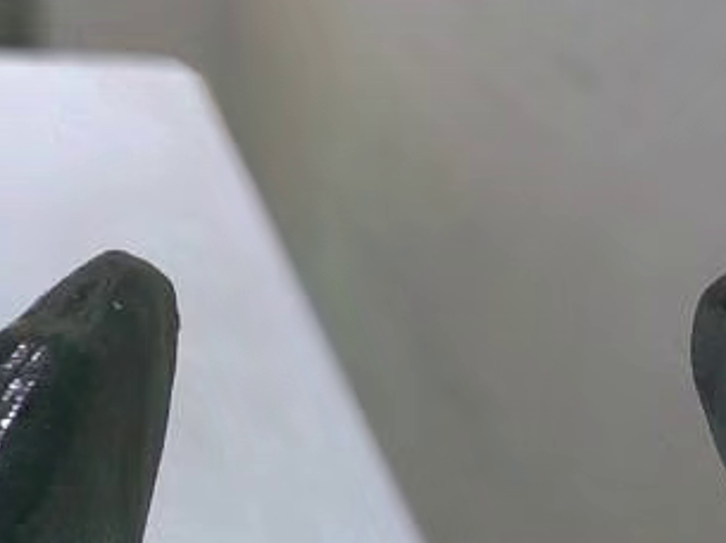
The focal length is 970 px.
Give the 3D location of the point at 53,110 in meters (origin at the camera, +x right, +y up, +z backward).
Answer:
(-0.271, 0.141, -0.838)

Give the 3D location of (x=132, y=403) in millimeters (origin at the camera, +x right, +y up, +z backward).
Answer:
(-20, -11, -82)

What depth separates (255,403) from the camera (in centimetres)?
40.3

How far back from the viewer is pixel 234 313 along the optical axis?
1.592ft

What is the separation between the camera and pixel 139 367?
0.086 m

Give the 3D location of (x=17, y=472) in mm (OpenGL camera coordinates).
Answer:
(-23, -13, -64)

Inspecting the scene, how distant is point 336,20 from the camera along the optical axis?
1008 millimetres

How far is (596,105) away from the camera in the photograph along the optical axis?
21.17 inches

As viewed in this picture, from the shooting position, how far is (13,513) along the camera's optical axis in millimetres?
62

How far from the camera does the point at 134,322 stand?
8.6cm

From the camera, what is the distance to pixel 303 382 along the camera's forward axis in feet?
1.392

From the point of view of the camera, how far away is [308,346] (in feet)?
1.500
